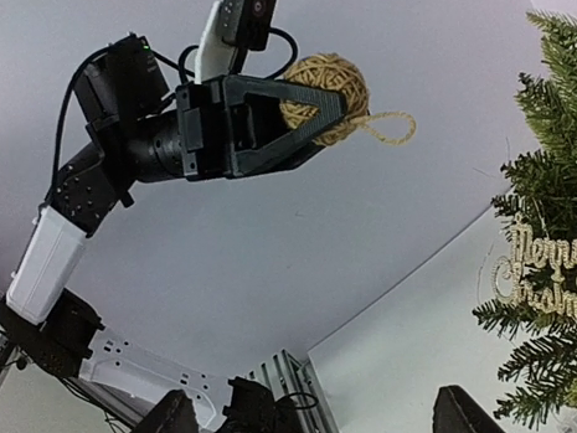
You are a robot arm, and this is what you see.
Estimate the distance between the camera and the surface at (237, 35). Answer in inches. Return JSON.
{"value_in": 10.9}
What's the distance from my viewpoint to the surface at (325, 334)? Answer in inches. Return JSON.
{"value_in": 29.9}
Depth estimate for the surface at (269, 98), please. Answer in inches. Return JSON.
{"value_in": 10.4}
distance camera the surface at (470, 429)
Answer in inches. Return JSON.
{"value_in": 2.8}
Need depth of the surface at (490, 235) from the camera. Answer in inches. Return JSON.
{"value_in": 26.8}
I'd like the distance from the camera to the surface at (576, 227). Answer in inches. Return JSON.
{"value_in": 8.8}
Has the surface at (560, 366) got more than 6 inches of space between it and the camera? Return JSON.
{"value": true}
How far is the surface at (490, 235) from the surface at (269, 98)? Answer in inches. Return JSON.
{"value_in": 22.2}
